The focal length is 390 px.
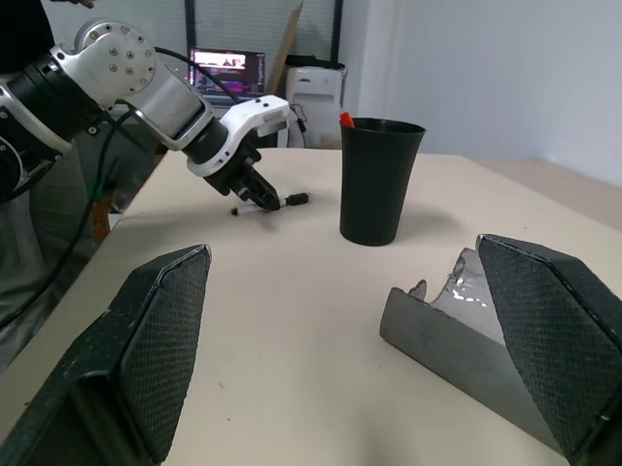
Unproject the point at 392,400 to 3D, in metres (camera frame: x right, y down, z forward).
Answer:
(0.048, 0.095, 0.214)

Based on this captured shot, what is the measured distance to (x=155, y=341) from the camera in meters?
0.066

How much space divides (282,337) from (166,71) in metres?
0.240

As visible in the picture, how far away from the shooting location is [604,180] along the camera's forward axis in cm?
69.7

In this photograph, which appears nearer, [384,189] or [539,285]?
[539,285]

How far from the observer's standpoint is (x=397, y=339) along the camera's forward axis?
246mm

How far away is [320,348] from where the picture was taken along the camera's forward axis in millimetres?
248

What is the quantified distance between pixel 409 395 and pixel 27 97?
0.335 metres

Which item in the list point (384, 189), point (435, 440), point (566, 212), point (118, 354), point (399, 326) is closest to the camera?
point (118, 354)

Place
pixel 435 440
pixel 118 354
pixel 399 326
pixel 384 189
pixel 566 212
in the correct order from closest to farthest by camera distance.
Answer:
pixel 118 354 < pixel 435 440 < pixel 399 326 < pixel 384 189 < pixel 566 212

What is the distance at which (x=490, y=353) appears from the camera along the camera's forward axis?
20.6 cm

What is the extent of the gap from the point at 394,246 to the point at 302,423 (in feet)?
0.758

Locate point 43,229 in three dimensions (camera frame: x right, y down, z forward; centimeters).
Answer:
(-60.6, -0.7, 86.9)

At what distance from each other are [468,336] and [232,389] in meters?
0.135

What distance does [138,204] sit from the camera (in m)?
0.442

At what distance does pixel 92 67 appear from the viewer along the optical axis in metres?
0.285

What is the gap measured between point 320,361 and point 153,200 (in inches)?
12.38

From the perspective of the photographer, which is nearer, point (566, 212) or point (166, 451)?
point (166, 451)

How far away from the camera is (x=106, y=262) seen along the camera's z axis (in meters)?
0.325

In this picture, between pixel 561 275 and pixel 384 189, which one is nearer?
pixel 561 275

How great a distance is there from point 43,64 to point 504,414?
0.384 m

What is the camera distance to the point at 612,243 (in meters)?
0.436

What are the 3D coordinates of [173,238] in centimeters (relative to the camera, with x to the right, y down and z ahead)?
(-12.9, 0.6, 37.1)
